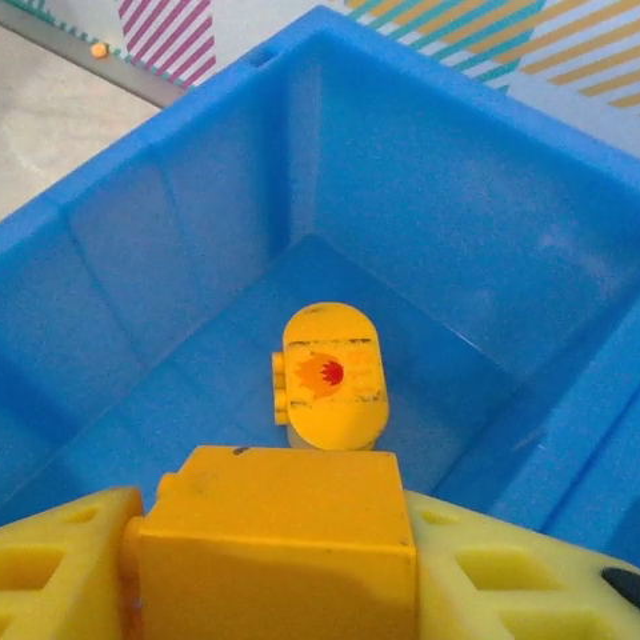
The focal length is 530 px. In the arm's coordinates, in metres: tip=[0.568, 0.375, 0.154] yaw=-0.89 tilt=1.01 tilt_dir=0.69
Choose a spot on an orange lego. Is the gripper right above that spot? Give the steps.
Orange lego: pixel (272, 534)
Where the gripper would land: (260, 519)
Gap right in the picture ~ 0.002 m
Gap up in the picture ~ -0.005 m
Picture right, in the arm's axes = (cos(yaw), sin(yaw)) = (cos(-0.89), sin(-0.89)) = (0.629, -0.777)
Picture up, in the arm's axes = (-sin(yaw), cos(yaw)) = (0.777, 0.629)
Move = gap right * picture right + gap up * picture up = 0.002 * (0.629, -0.777) + (-0.005) * (0.777, 0.629) = (-0.003, -0.005) m
New position = tip + move = (0.568, 0.375) + (-0.003, -0.005) = (0.565, 0.370) m
Distance to move = sqrt((-0.003)**2 + (-0.005)**2) = 0.006 m
Lined up (within 0.02 m)? 0.006 < 0.02, so yes
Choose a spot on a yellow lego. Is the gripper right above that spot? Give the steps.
Yellow lego: pixel (332, 380)
Where the gripper would land: (260, 519)
Gap right in the picture ~ 0.028 m
Gap up in the picture ~ 0.069 m
Picture right, in the arm's axes = (cos(yaw), sin(yaw)) = (cos(-0.89), sin(-0.89)) = (0.629, -0.777)
Picture up, in the arm's axes = (-sin(yaw), cos(yaw)) = (0.777, 0.629)
Move = gap right * picture right + gap up * picture up = 0.028 * (0.629, -0.777) + 0.069 * (0.777, 0.629) = (0.071, 0.022) m
New position = tip + move = (0.568, 0.375) + (0.071, 0.022) = (0.639, 0.397) m
Distance to move = sqrt(0.071**2 + 0.022**2) = 0.074 m
Lined up (within 0.02 m)? 0.074 >= 0.02, so no
